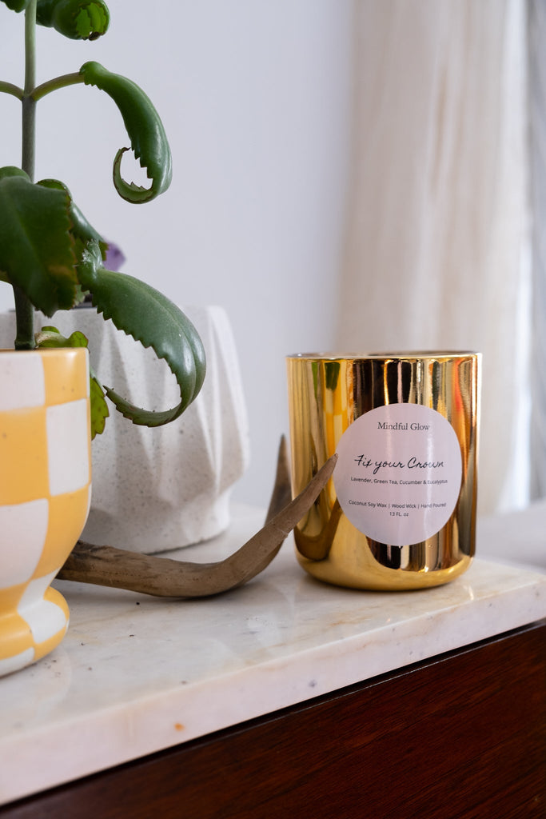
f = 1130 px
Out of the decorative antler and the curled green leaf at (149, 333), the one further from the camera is the decorative antler.
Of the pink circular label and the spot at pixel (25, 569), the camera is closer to the spot at pixel (25, 569).
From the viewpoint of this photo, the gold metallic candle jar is 49 cm away.
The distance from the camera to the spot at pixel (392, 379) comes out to 49 cm.
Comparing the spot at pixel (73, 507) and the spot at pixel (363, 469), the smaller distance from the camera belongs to the spot at pixel (73, 507).
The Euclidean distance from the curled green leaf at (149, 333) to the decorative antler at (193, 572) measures 13 cm.
